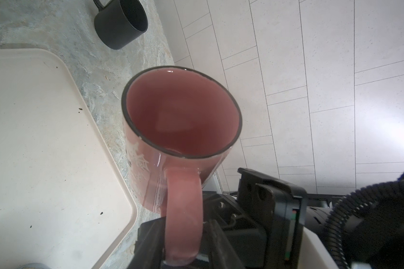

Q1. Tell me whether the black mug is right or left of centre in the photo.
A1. left

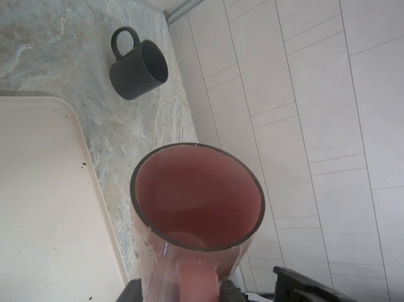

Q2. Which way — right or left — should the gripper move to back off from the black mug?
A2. right

